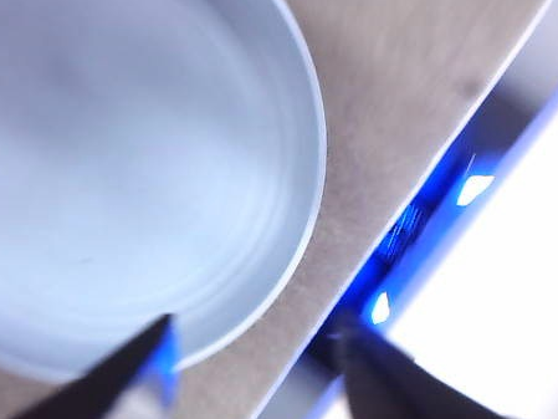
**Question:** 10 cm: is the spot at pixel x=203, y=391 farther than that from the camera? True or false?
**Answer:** True

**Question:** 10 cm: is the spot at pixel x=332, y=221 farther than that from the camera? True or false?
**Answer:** True

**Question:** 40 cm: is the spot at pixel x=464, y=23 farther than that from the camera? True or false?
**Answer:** False

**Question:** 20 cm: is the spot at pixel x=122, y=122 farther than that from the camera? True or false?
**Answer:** True

